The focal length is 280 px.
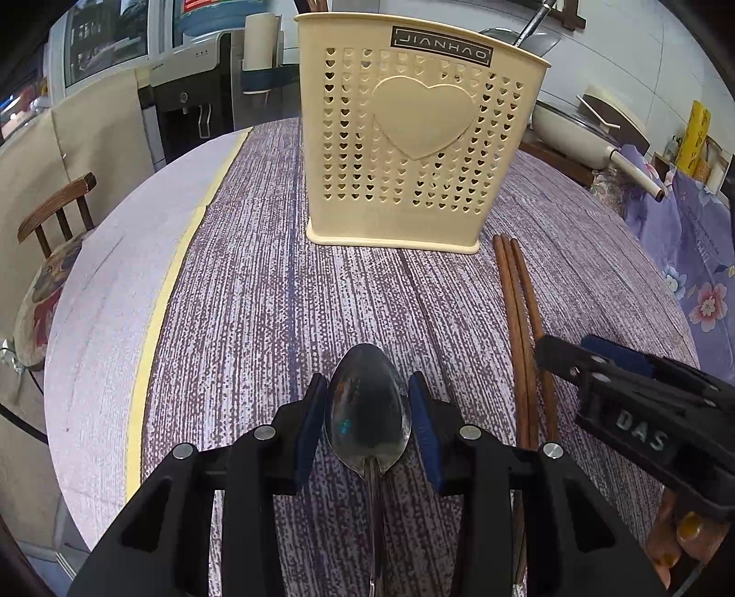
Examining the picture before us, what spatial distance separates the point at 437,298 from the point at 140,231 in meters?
0.27

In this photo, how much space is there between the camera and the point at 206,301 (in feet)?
0.51

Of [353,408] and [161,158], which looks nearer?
[353,408]

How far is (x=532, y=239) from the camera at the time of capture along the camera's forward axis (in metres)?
0.23

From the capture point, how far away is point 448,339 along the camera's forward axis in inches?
6.02

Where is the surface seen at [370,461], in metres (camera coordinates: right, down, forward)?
(0.001, 0.059, 0.098)

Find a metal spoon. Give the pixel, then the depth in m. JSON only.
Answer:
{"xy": [368, 409], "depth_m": 0.105}

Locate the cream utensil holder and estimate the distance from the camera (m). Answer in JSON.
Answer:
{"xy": [414, 138], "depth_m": 0.135}

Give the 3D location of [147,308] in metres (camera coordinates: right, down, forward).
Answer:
(-0.148, 0.000, 0.146)

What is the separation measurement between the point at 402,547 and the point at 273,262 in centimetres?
17.9

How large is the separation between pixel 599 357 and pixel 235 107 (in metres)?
0.83

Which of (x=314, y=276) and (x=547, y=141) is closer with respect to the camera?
(x=314, y=276)

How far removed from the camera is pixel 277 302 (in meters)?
0.16

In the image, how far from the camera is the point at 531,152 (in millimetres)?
550

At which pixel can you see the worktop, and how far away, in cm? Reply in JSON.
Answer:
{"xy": [257, 299], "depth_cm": 16.1}

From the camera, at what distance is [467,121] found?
0.408 feet

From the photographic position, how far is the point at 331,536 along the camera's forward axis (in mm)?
86

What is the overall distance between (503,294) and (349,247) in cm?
11.3

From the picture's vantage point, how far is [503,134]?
5.11 inches

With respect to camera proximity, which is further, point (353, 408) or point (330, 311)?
point (330, 311)
